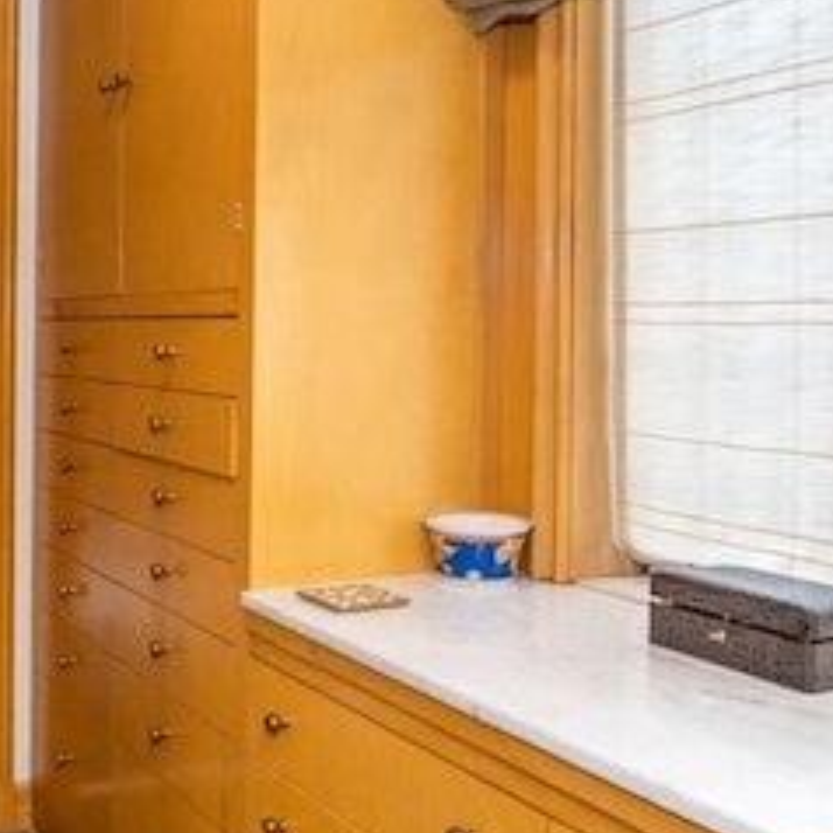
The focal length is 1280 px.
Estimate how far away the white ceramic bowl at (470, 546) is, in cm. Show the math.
Opposite edges: (422, 524), (532, 530)
Actual span: about 17.4 cm
Span in pixels = sqrt((532 - 422)^2 + (530 - 524)^2) = 110 px
Depth = focal length * actual span / span in pixels = 1280 * 17.4 / 110 = 202.5 cm
